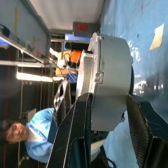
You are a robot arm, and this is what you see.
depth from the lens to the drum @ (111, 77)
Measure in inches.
The depth is 3.6 in.

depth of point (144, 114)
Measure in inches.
The depth is 2.7 in.

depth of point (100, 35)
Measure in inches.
The depth is 4.2 in.

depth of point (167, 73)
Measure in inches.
The depth is 5.2 in.

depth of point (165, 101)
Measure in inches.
The depth is 5.2 in.

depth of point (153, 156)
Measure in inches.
The depth is 2.4 in.

